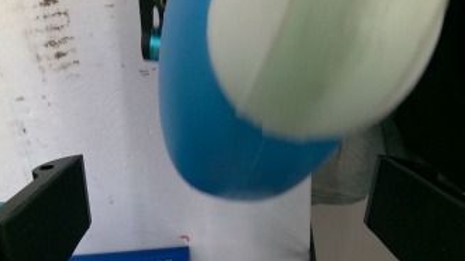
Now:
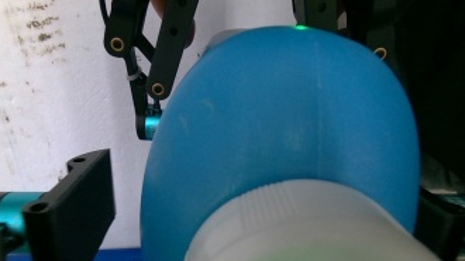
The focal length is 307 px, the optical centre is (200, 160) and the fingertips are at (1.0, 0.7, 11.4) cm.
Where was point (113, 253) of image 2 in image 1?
[122, 255]
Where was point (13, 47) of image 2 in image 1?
[31, 64]
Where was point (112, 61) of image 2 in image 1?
[123, 74]
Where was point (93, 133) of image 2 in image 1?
[105, 142]
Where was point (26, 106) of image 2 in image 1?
[42, 118]
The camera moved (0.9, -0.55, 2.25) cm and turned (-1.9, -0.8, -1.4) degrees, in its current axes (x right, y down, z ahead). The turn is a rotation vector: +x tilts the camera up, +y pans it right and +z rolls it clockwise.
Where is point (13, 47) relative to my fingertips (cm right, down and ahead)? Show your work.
Match in image 1: (31, 64)
Lens distortion: small
With the camera's turn undone = (31, 64) rotated by (1.9, 0.8, 1.4) degrees = (37, 49)
Shift in x = 37 − 13 = 24 px
Pixels from centre = 37 − 200 = -163 px
Depth = (focal length × move right − pixels from centre × move ahead) ÷ shift = (307 × 0.9 − (-163) × 2.25) ÷ 24 = (276.3 − (-366.75)) ÷ 24 = 643.05 ÷ 24 = 26.8 cm
Right of the camera ≈ -16.5 cm
Down from the camera ≈ -10.0 cm
Offset = (right, down, depth) − fingertips = (-16.5, -10.0, 26.8) − (1.0, 0.7, 11.4) = (-17.5, -10.7, 15.4) cm
Between the fingers? no
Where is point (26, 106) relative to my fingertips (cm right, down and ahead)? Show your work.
Match in image 1: (42, 118)
Lens distortion: small
With the camera's turn undone = (42, 118) rotated by (1.9, 0.8, 1.4) degrees = (48, 104)
Shift in x = 48 − 26 = 22 px
Pixels from centre = 48 − 200 = -152 px
Depth = (focal length × move right − pixels from centre × move ahead) ÷ shift = (307 × 0.9 − (-152) × 2.25) ÷ 22 = (276.3 − (-342)) ÷ 22 = 618.3 ÷ 22 = 28.1 cm
Right of the camera ≈ -16.1 cm
Down from the camera ≈ -5.0 cm
Offset = (right, down, depth) − fingertips = (-16.1, -5.0, 28.1) − (1.0, 0.7, 11.4) = (-17.1, -5.7, 16.7) cm
Between the fingers? no
